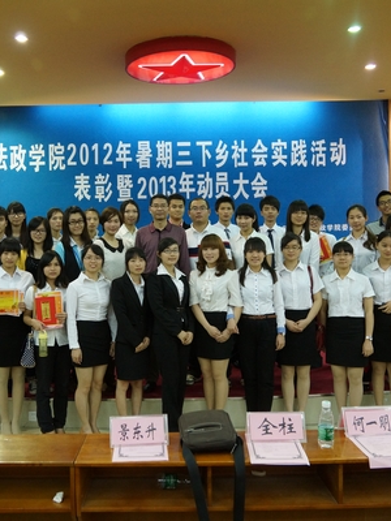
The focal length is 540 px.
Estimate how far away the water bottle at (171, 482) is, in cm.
213.0
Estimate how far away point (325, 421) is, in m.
2.466
